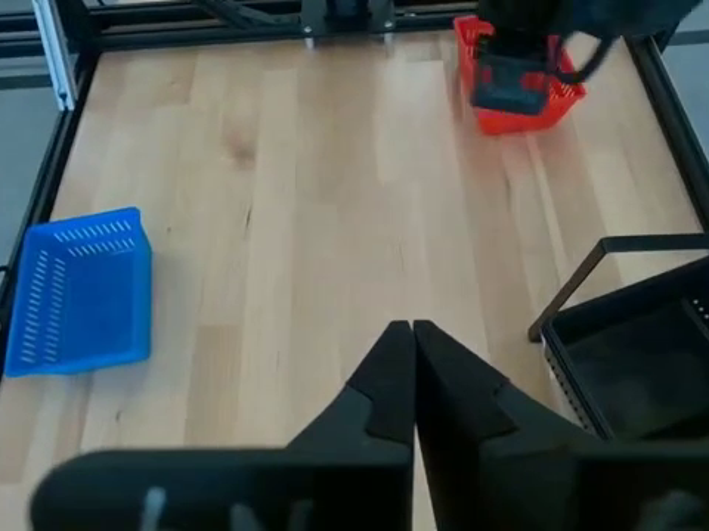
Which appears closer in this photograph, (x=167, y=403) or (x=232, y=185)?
(x=167, y=403)

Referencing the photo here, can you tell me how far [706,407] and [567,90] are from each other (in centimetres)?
34.7

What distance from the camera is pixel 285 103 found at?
60.7cm

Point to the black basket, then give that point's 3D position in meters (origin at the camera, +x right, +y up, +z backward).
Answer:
[669, 354], at (0.262, -0.074, -0.392)

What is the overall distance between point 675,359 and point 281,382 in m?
0.339

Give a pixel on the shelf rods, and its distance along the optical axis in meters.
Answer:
(627, 242), 0.297 meters

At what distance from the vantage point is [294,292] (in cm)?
48.6

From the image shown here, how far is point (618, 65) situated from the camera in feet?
2.000

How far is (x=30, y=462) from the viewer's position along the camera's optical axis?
1.389 ft

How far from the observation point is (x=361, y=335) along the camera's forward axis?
46.1 cm

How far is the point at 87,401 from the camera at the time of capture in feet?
1.466

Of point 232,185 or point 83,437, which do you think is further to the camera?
point 232,185

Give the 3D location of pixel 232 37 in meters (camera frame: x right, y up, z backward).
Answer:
(-0.168, 0.316, -0.659)

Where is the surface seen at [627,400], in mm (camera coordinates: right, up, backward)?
(220, -109, -381)

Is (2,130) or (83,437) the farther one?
(2,130)

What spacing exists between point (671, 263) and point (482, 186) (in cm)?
20.6

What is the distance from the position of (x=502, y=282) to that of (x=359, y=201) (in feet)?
0.580

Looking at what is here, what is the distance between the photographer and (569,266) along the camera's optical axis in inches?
19.04

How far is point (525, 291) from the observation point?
1.552 feet
